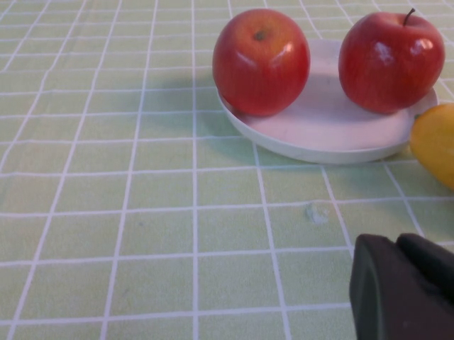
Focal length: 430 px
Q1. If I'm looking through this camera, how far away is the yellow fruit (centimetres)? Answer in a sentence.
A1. That's 28 centimeters.

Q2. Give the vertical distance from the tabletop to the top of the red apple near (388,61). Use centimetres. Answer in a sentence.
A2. It reaches 8 centimeters.

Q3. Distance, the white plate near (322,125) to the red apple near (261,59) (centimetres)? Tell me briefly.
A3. Around 8 centimeters.

